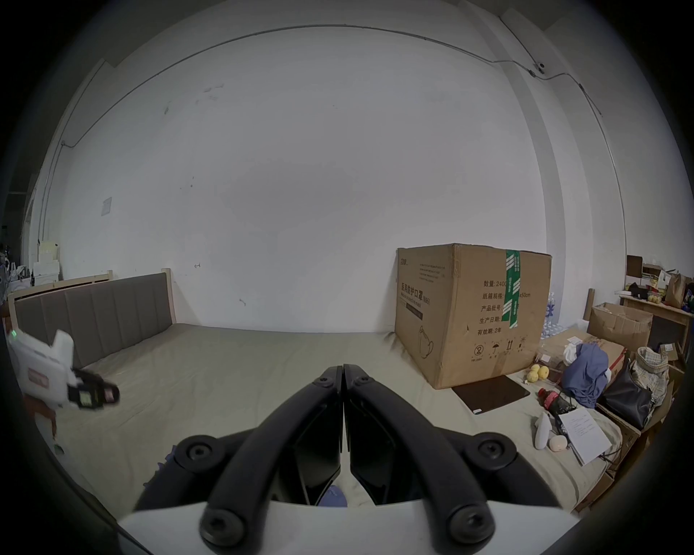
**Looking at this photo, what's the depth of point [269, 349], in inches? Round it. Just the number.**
35

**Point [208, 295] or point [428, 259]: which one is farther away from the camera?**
point [208, 295]

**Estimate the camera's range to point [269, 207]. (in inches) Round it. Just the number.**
43

